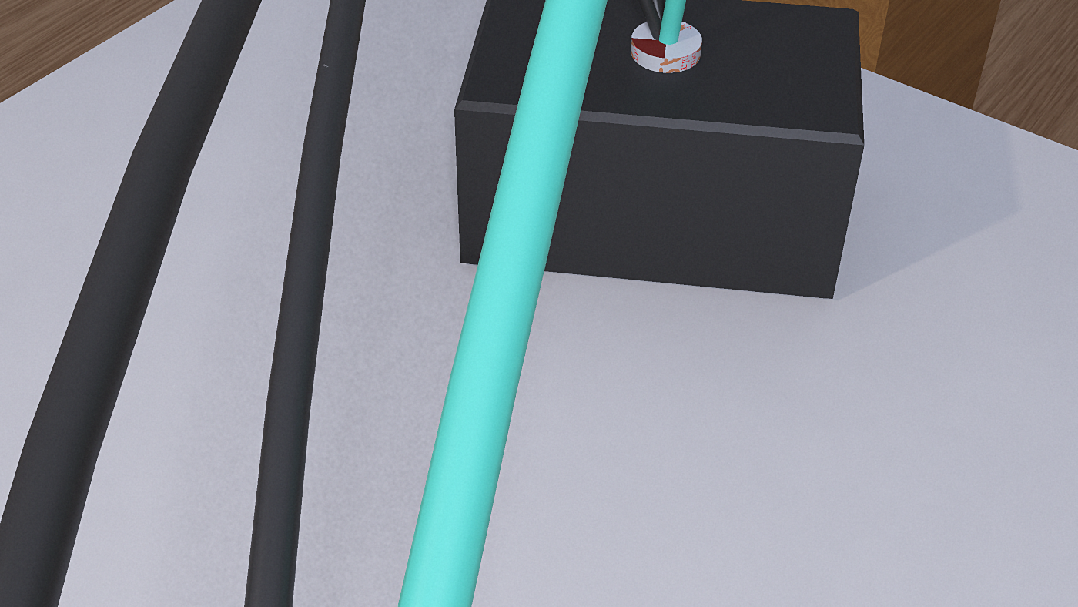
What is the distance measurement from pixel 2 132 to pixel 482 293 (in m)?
0.425

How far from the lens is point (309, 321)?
0.130 m

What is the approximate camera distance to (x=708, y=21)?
0.444 metres

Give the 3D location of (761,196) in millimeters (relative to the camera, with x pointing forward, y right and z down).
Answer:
(420, 64, -31)

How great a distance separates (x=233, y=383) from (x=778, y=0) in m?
0.611

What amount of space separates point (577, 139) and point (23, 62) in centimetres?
143.9

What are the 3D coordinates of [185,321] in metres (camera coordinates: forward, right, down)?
(0.437, -0.107, 0.005)

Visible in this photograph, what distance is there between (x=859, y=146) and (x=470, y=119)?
110mm

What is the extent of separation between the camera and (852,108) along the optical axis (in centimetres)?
41.2

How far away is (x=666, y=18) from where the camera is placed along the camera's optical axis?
1.377ft

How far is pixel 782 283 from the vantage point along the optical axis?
0.442 metres

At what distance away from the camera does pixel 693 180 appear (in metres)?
0.420

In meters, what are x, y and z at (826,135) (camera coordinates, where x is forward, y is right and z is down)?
(0.404, 0.080, -0.047)

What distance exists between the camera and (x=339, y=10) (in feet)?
0.516

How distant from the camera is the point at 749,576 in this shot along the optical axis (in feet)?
1.221

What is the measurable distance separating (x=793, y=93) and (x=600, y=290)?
84 millimetres

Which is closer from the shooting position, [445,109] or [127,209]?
[127,209]

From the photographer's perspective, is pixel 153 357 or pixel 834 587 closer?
pixel 834 587

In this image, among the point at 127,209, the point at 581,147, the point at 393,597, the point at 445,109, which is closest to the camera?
the point at 127,209

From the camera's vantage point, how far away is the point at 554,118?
0.429 feet

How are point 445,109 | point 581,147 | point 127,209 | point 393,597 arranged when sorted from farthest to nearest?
point 445,109
point 581,147
point 393,597
point 127,209

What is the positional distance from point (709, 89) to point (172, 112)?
0.935ft
